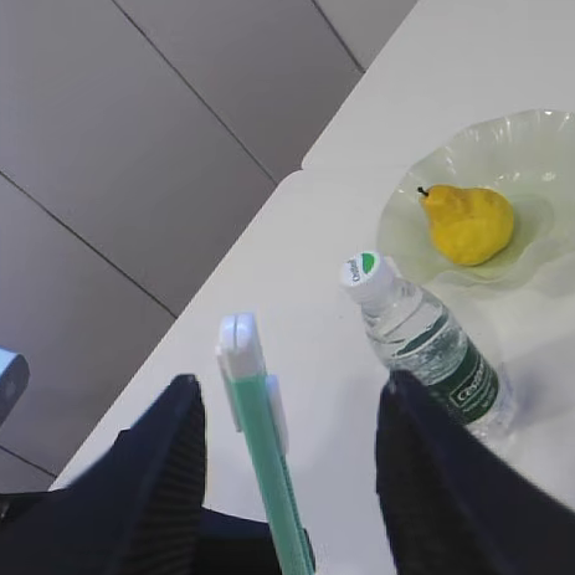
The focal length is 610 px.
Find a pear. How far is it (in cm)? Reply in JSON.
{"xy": [467, 224], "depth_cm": 54.5}
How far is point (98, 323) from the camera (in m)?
1.274
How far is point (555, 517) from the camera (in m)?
0.071
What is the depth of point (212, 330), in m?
0.818
